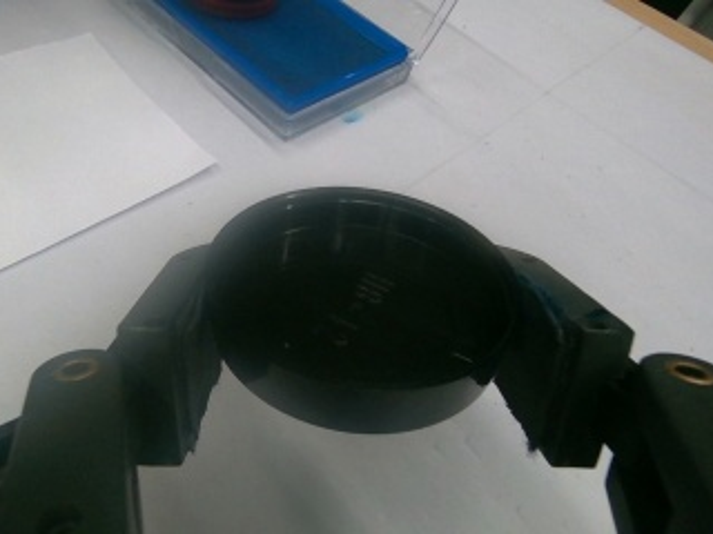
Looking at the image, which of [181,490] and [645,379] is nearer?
[645,379]

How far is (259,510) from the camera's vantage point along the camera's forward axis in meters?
0.127

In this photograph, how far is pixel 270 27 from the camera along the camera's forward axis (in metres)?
0.231

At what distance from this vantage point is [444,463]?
14.7cm

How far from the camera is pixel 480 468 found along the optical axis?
0.492 ft

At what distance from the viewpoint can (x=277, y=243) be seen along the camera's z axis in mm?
109

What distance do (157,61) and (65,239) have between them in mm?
108

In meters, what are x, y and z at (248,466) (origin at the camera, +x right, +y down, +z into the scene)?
(-0.030, 0.055, 0.132)

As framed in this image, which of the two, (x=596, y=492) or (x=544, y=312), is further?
(x=596, y=492)

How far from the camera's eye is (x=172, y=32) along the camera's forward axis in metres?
0.225

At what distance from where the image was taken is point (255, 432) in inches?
5.42

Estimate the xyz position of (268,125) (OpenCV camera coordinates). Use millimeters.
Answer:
(-39, -62, 211)

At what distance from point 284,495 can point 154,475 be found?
3.5 centimetres

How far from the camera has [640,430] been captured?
0.069m

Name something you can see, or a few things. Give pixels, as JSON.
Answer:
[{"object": "round black cap", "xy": [357, 319]}]

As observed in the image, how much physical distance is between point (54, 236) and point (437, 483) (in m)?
0.147

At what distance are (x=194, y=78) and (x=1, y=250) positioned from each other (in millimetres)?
116

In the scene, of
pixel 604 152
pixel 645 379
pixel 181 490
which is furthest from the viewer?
pixel 604 152
